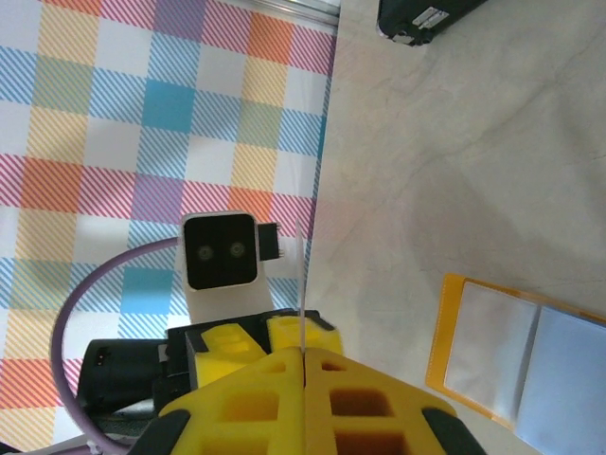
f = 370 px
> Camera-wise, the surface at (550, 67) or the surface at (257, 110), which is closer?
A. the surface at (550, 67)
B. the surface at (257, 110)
A.
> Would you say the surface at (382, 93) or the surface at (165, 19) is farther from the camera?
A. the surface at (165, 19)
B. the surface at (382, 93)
A.
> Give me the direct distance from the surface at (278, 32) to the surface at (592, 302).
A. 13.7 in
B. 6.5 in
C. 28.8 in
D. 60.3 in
C.
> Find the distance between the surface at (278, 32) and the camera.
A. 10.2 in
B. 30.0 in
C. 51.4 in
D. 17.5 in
B.
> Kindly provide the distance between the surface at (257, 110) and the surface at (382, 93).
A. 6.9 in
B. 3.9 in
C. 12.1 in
C.
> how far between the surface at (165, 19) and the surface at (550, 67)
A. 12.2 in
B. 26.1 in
B.
